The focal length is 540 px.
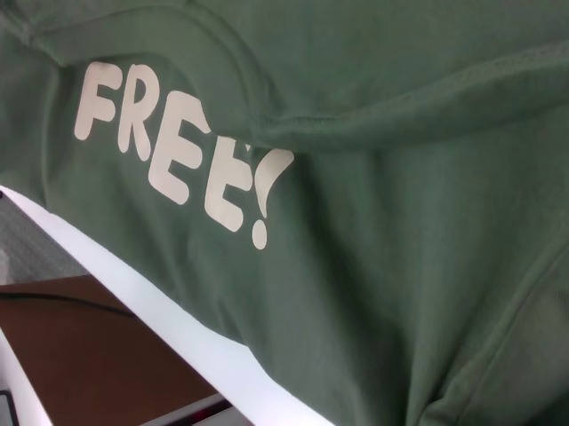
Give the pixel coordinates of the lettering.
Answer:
[179,161]

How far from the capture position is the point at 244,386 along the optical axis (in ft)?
0.809
